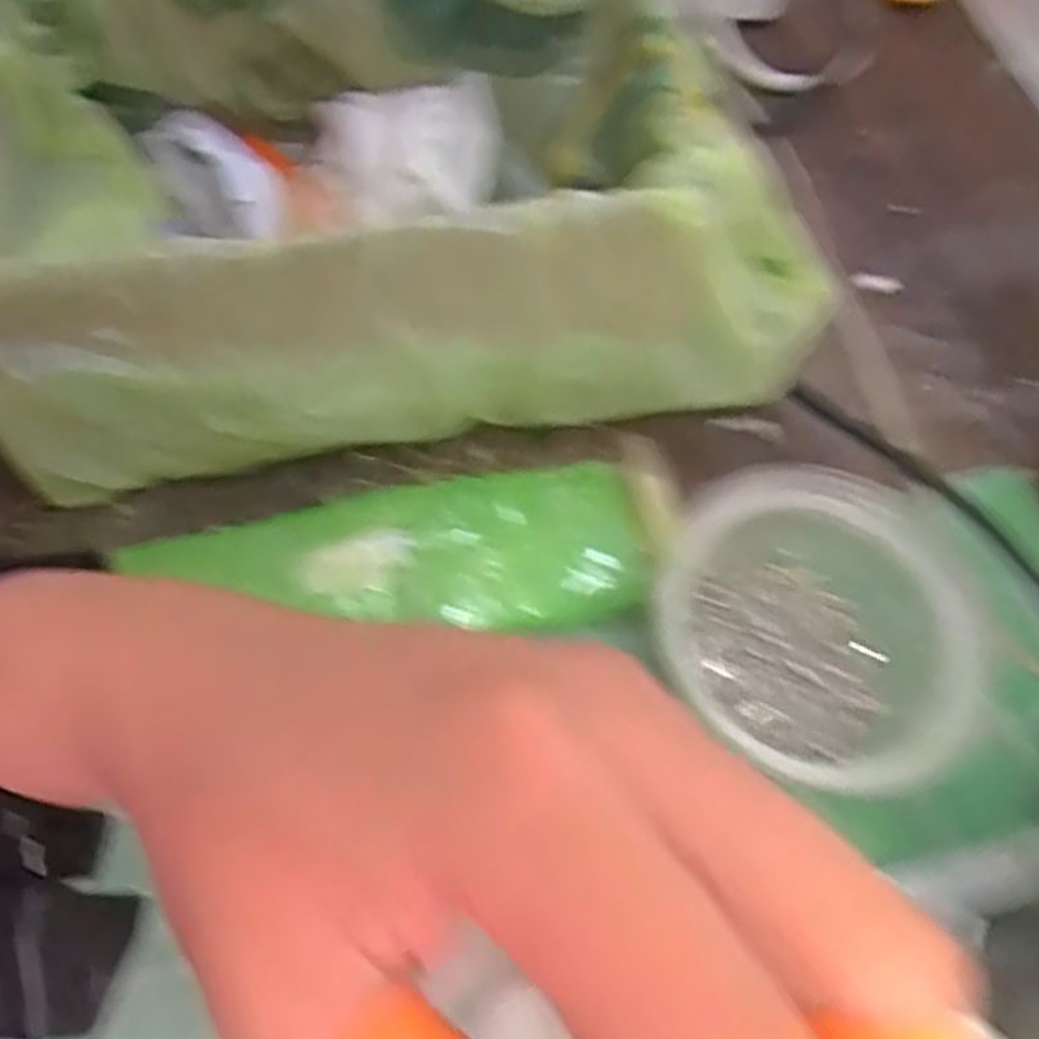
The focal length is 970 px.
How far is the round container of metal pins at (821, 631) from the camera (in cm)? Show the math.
Edge pixels: (654, 633), (991, 633)
Real size ≈ 10.8 cm
Size in the image = 991 − 654 = 337 px
Depth = focal length × real size ÷ size in the image = 970 × 10.8 ÷ 337 = 31.1 cm
